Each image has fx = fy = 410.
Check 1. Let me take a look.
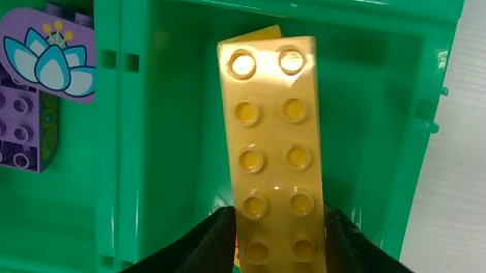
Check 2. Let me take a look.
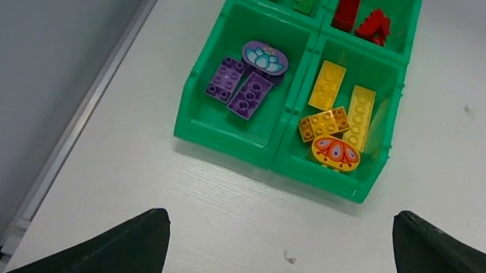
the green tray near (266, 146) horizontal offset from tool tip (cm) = 2.6 to the left
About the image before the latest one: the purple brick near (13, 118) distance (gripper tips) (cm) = 17.5
